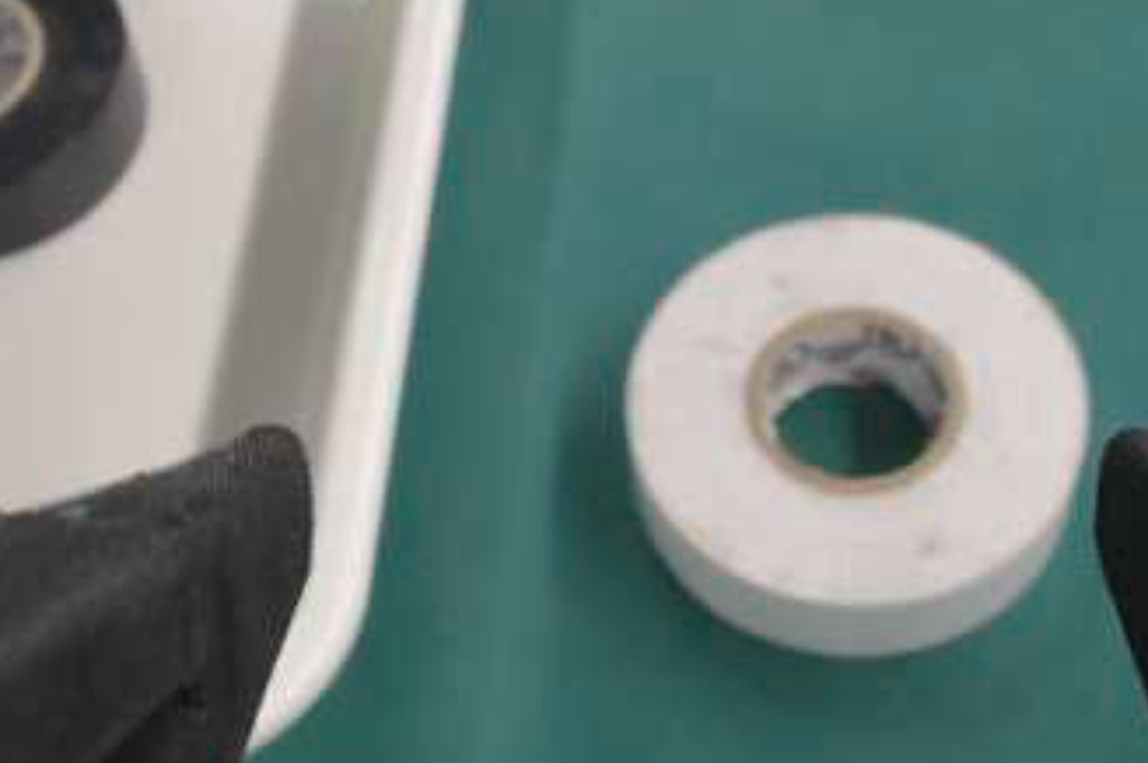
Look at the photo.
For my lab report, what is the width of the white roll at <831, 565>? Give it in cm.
7.5

